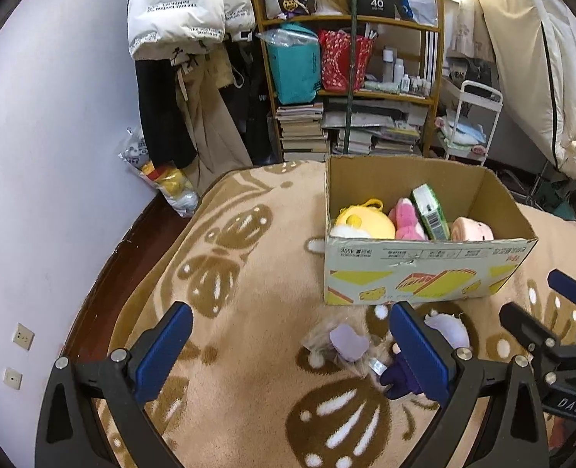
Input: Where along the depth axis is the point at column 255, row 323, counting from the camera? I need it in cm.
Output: Around 26.2 centimetres.
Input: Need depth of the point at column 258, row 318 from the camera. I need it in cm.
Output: Maybe 26.4 centimetres.
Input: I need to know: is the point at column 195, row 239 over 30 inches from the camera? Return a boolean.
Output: false
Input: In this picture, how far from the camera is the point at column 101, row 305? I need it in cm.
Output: Close to 78.3 centimetres.
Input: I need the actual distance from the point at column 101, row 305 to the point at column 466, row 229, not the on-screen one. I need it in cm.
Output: That's roughly 122.9 centimetres.
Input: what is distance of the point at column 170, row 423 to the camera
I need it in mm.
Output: It's 181 millimetres away.
